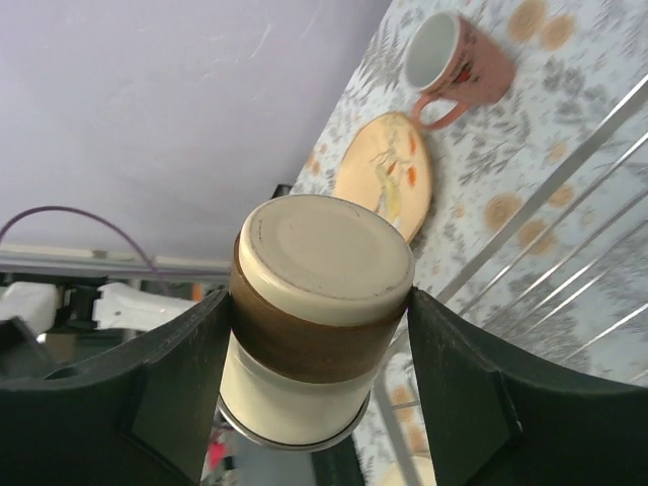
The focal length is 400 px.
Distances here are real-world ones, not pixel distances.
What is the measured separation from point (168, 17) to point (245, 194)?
14.25 inches

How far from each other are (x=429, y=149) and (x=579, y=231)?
20.0 cm

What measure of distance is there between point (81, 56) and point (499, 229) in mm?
598

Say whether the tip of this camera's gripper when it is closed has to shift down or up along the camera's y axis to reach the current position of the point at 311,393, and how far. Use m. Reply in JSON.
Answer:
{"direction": "down", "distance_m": 0.032}

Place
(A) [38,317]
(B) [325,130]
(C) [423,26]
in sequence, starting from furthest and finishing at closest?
(B) [325,130]
(A) [38,317]
(C) [423,26]

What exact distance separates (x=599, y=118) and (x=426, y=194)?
16.7cm

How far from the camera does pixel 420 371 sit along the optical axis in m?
0.126

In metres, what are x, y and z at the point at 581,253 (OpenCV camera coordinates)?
(0.197, 0.005, 0.301)

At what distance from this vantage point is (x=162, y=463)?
0.083 metres

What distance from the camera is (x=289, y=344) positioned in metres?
0.126

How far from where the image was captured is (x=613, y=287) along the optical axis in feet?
0.918

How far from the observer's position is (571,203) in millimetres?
312

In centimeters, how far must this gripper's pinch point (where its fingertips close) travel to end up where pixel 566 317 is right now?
24.8

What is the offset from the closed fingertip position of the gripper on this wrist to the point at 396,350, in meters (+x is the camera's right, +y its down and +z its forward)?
(0.087, 0.104, 0.323)

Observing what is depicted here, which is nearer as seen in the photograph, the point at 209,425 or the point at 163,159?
the point at 209,425

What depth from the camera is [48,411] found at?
0.049m

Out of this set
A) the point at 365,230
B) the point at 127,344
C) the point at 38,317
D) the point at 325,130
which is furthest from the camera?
the point at 325,130

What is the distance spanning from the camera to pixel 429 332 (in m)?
0.115

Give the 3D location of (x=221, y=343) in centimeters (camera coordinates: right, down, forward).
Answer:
(-3.3, 3.1, 12.6)

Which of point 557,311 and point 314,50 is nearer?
point 557,311

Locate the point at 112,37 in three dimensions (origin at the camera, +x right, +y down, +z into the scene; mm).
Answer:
(-295, -292, 548)

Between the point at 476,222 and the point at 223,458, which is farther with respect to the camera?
the point at 223,458

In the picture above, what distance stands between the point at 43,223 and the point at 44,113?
25.9 cm

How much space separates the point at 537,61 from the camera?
1.152ft

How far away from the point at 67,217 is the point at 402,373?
0.705m

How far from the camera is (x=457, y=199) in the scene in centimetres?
41.6

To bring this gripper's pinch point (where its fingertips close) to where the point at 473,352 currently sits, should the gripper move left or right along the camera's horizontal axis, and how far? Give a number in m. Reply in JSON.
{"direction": "right", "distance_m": 0.034}
